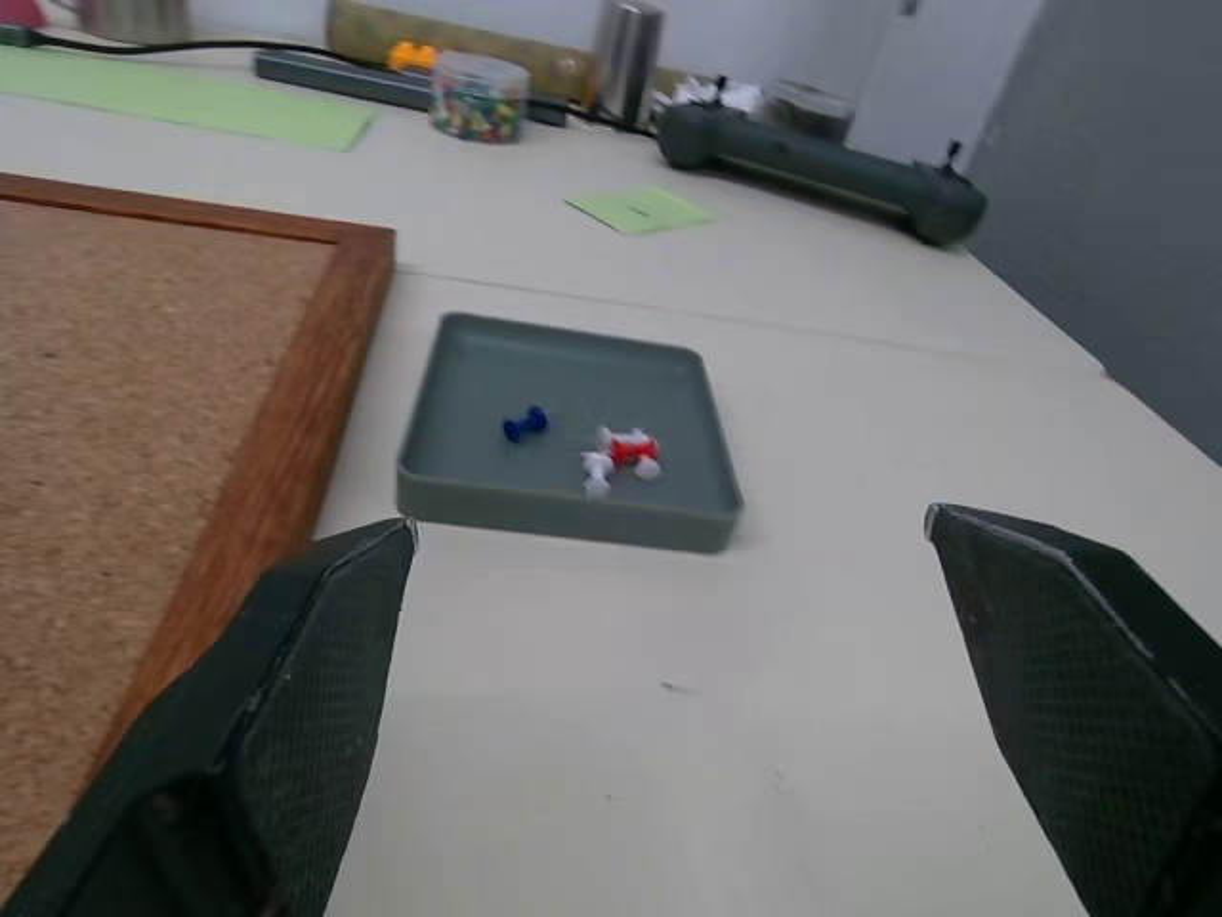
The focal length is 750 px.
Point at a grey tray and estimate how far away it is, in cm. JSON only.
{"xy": [493, 367], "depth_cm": 25.3}
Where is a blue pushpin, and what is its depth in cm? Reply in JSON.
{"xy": [537, 421], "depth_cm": 23.1}
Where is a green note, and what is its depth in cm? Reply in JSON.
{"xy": [638, 211], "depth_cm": 44.8}
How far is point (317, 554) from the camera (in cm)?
7.9
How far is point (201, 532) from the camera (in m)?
0.157
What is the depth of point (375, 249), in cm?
28.2
